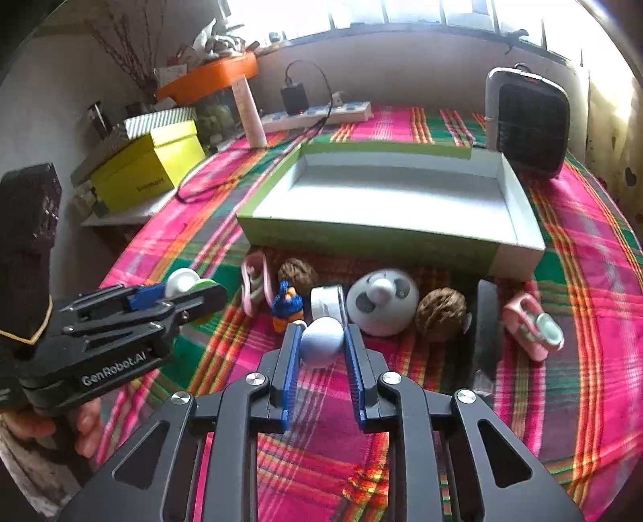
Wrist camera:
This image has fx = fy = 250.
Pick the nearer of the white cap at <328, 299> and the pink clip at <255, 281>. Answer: The white cap
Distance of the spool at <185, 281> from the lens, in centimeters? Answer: Roughly 15.8 centimeters
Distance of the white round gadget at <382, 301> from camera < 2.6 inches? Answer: No
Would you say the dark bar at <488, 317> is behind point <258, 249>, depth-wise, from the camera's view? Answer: No
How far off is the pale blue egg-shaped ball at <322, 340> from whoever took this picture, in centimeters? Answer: Roughly 10.8 centimeters
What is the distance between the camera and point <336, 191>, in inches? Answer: Roughly 9.9 inches
